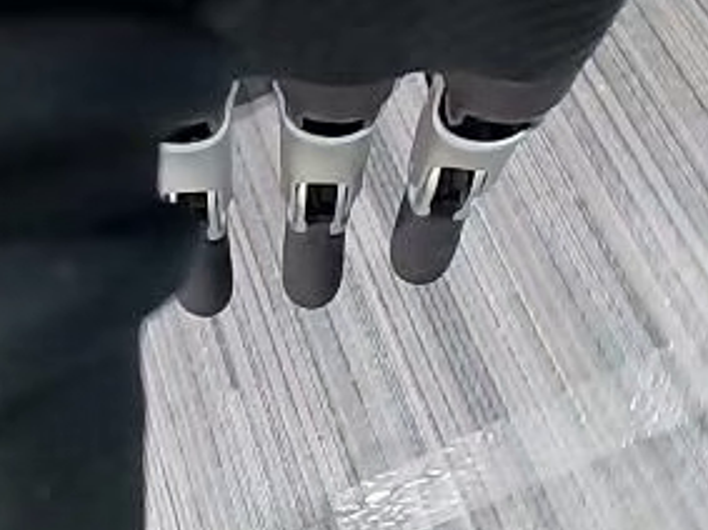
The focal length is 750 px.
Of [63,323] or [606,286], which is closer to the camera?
[63,323]

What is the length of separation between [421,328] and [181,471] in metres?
0.249

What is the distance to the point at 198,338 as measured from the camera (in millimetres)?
694

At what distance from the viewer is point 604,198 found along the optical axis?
618mm

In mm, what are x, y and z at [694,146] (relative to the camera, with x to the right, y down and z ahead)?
(251, -86, 612)

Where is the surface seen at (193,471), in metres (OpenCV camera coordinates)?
(-0.143, 0.184, 0.653)

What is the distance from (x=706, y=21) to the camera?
641 mm

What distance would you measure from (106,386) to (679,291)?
579 millimetres

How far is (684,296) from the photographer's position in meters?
0.577

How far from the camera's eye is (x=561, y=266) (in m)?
0.610

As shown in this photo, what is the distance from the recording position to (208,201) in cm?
13.3

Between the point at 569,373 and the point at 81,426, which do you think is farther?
the point at 569,373

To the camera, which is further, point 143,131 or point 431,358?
point 431,358

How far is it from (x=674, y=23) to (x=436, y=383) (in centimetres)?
33.8

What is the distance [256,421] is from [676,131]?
0.403m

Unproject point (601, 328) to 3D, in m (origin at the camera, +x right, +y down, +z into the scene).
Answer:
(0.181, 0.049, 0.585)

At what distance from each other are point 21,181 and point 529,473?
559mm

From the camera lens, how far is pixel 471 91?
11.4 cm

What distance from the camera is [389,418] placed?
0.610 meters

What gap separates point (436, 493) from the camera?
57.8 cm

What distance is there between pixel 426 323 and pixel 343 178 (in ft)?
1.614
